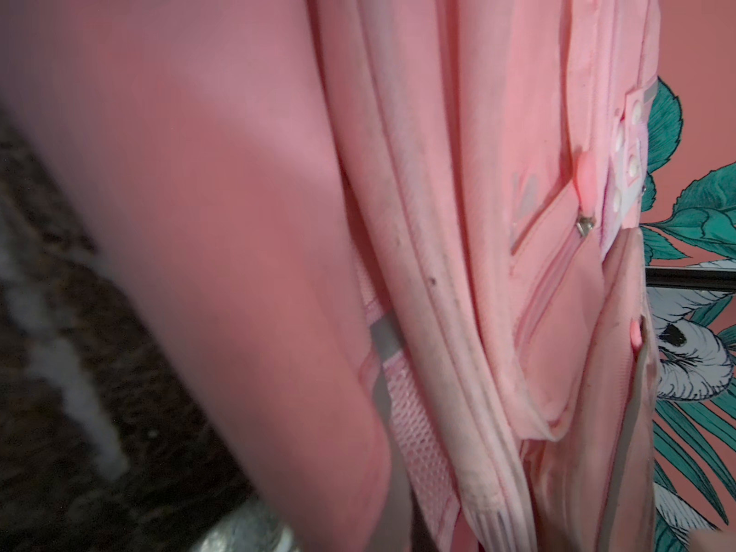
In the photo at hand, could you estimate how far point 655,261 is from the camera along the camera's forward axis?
0.650 meters

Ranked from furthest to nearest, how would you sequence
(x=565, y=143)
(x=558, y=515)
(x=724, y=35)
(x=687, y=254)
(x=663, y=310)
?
(x=663, y=310) → (x=687, y=254) → (x=724, y=35) → (x=565, y=143) → (x=558, y=515)

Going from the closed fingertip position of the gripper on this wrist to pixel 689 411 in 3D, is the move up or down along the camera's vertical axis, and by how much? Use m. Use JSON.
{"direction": "down", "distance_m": 0.184}

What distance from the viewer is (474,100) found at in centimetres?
6.2

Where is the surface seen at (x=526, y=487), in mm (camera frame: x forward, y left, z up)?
(97, -48, -60)

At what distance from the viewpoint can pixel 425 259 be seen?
0.066 meters

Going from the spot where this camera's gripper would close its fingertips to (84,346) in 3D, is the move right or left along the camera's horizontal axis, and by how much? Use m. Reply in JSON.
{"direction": "left", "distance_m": 0.056}

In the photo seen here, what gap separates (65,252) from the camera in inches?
2.36

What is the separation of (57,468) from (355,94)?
0.087 m

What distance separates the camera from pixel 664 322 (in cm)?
64.6

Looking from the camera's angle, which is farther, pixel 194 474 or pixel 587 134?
pixel 587 134

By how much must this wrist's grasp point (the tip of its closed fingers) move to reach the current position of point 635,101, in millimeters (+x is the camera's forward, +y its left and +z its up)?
(92, -166, 149)

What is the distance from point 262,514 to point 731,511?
79.2 centimetres

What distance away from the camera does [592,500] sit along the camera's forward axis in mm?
68

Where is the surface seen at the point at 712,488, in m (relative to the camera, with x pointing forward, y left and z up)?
(0.528, -0.575, -0.331)

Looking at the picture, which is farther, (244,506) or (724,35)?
(724,35)

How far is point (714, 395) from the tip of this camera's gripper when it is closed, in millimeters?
796

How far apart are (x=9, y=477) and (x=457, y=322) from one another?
0.091 metres

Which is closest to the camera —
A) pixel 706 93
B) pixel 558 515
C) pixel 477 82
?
pixel 477 82

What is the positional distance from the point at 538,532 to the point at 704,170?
57.8 cm

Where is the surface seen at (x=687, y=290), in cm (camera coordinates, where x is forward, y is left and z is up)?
(64.0, -66.1, -2.8)

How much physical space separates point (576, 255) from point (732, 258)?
28.46 inches

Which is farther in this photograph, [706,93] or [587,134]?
[706,93]

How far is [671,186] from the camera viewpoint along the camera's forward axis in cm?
47.3

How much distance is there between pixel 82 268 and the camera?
6.2 cm

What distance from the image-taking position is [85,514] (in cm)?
6.5

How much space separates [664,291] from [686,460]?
303mm
